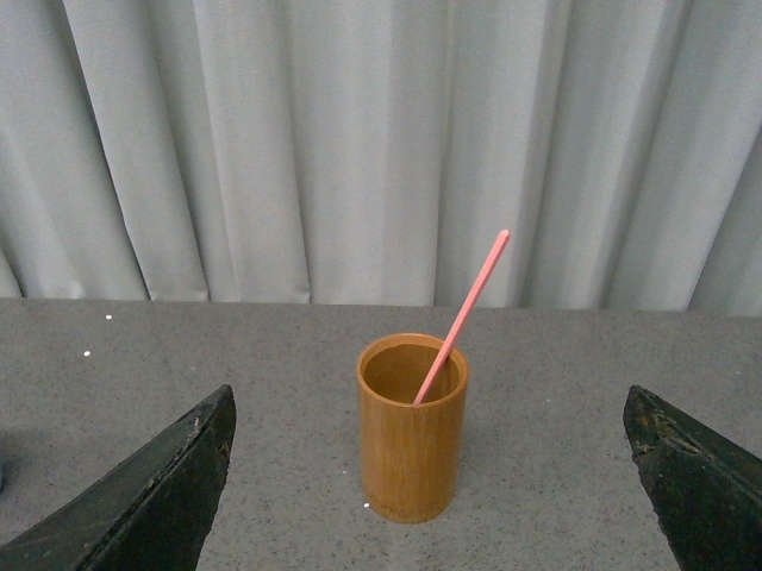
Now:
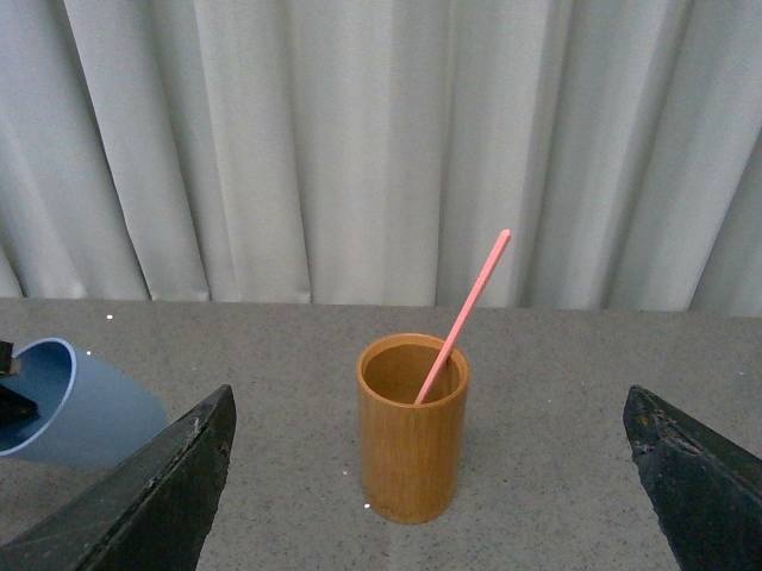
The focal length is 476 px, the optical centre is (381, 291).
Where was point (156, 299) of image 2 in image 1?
[155, 299]
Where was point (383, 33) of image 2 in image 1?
[382, 34]
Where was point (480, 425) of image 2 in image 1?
[479, 424]
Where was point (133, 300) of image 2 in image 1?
[133, 300]
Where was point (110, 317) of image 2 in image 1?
[109, 317]
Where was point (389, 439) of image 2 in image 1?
[389, 438]
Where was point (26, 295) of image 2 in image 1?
[25, 295]
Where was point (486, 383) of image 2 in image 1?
[485, 383]
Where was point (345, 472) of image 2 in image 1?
[345, 472]
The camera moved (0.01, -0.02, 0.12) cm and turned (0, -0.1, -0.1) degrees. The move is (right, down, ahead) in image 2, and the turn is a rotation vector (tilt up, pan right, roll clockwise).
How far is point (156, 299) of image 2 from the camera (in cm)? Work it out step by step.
Same point in image 1: (155, 299)
Lens distortion: small
With the camera's turn undone = (155, 299) rotated by (0, 0.1, 0.1) degrees = (156, 299)
Shift in x = 156 − 156 = 0 px, too small to triangulate
Depth ≈ 65.5 cm
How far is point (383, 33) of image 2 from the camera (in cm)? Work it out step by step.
Same point in image 1: (382, 34)
Lens distortion: small
With the camera's turn undone = (382, 34) rotated by (0, 0.1, 0.1) degrees = (383, 34)
Shift in y = 34 − 33 = 1 px, too small to triangulate
Depth ≈ 48.3 cm
